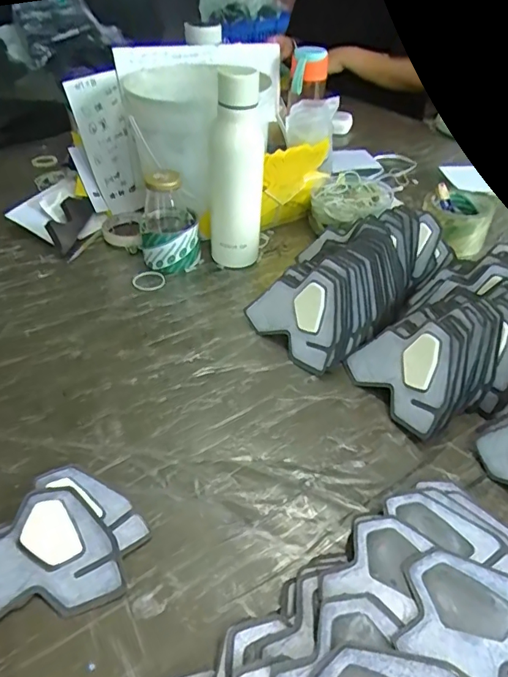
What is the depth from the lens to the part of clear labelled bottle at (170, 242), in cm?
68.4
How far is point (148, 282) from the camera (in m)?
0.66
